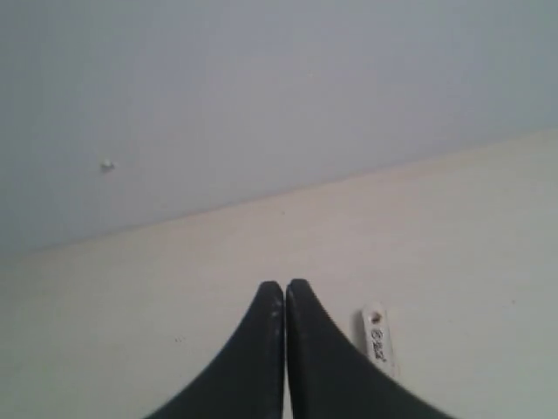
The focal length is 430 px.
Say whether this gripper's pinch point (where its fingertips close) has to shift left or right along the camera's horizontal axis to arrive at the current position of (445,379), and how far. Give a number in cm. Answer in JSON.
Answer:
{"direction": "right", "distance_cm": 13.5}

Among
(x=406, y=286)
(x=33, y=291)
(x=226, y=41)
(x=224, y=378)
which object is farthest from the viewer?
(x=33, y=291)

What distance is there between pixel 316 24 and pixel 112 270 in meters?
0.477

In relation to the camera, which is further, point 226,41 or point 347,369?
point 226,41

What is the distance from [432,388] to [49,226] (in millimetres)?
731

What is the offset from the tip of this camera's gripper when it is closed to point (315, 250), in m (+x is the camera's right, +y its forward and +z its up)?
(0.047, 0.432, -0.041)

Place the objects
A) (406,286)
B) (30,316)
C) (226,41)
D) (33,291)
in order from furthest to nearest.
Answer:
(33,291) → (30,316) → (226,41) → (406,286)

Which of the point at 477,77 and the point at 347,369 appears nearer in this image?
the point at 347,369

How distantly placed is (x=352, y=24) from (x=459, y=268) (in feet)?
1.077

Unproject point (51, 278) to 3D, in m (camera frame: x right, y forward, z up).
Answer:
(-0.378, 0.724, -0.144)

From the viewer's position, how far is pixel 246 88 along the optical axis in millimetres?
624

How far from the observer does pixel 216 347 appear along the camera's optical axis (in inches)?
18.44

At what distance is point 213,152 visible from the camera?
68.9 cm

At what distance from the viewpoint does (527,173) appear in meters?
0.542

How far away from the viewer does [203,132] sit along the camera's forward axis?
67.2cm

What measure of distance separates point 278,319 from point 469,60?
57.0cm

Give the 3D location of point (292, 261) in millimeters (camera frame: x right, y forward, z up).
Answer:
(19, 548, -88)

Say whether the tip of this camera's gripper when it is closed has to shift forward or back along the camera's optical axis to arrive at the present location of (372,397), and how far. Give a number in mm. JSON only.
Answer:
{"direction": "back", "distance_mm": 55}

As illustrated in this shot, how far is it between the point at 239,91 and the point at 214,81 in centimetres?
3.9

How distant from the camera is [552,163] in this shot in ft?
1.780

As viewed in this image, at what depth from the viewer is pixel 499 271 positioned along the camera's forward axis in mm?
427

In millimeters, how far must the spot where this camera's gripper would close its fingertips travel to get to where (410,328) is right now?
324

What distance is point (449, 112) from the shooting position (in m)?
0.605

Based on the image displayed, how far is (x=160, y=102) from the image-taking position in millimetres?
656

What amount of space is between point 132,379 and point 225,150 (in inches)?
13.83

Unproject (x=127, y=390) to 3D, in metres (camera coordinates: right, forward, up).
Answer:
(-0.159, 0.460, -0.210)
